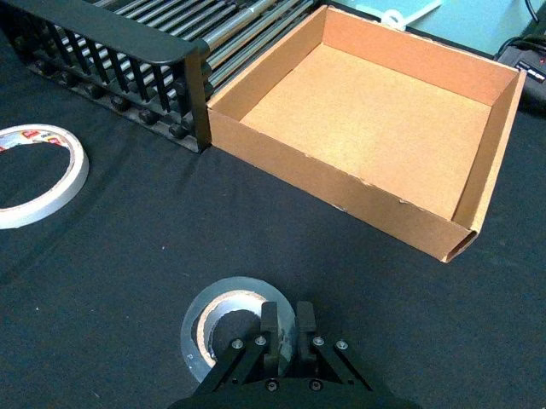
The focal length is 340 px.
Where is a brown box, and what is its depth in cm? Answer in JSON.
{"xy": [333, 182], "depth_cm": 22.7}
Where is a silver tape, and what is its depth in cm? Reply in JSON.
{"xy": [209, 302], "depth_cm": 18.1}
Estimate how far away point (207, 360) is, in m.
0.17
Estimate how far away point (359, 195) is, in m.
0.22
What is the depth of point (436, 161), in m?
0.28
